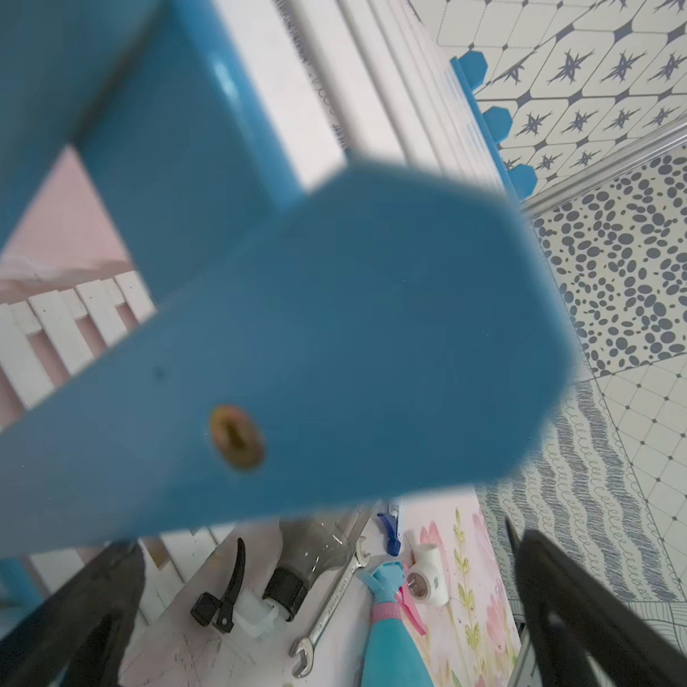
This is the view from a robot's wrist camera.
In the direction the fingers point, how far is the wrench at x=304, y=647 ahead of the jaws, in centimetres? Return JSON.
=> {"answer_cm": 12.6}
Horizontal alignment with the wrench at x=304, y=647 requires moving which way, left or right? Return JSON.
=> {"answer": "left"}
